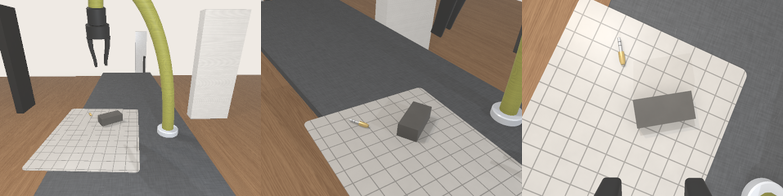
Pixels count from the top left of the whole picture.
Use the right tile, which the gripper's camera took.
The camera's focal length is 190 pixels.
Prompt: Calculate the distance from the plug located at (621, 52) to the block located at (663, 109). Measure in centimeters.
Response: approx. 14.0 centimeters

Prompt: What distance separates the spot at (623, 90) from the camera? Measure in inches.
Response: approx. 15.1 inches

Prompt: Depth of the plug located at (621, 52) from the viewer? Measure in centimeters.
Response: approx. 37.5 centimeters

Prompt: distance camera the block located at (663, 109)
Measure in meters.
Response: approx. 0.351 meters

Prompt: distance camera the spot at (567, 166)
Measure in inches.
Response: approx. 14.5 inches

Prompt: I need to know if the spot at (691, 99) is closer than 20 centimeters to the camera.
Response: no

